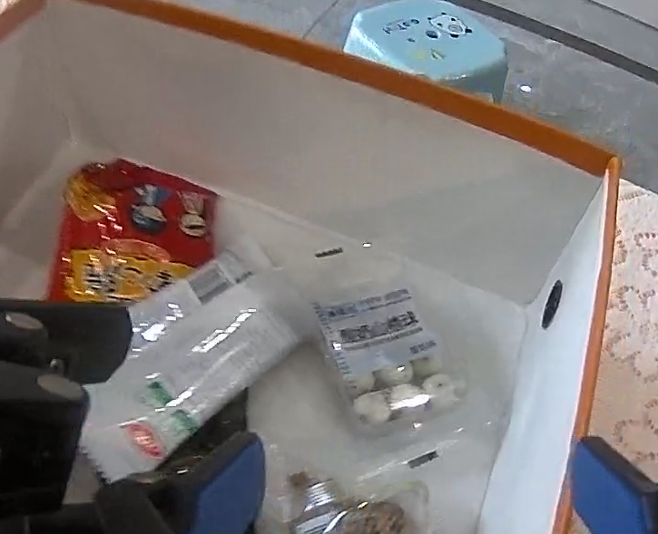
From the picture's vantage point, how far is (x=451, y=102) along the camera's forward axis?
0.28 metres

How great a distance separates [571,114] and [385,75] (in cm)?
98.6

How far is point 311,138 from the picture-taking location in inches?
12.59

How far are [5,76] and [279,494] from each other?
0.794ft

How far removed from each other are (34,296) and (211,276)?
0.10 m

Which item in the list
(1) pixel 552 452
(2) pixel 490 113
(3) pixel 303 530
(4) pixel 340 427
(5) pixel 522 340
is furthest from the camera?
(5) pixel 522 340

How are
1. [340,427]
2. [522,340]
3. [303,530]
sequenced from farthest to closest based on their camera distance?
1. [522,340]
2. [340,427]
3. [303,530]

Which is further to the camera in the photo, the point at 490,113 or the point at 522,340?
the point at 522,340

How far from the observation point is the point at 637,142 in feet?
3.72

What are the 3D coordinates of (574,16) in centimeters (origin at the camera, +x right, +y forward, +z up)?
(53.1, 136.9, 56.4)

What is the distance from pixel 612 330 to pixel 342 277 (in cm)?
15.2

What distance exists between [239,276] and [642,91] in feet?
3.90

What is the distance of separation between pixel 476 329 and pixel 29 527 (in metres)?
0.28

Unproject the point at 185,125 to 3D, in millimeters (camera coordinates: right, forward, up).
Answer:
(-76, 345, 73)

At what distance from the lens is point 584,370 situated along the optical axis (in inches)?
8.08

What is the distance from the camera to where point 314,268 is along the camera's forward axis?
34.5 centimetres

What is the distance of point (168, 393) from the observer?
26.8cm

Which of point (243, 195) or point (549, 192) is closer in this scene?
point (549, 192)

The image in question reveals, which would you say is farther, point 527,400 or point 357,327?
point 357,327

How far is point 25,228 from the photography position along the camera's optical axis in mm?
352

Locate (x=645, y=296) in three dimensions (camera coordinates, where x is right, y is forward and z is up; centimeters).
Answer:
(18.6, 37.0, -1.7)

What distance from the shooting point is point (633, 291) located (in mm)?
371

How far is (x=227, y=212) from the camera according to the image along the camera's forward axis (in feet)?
1.21
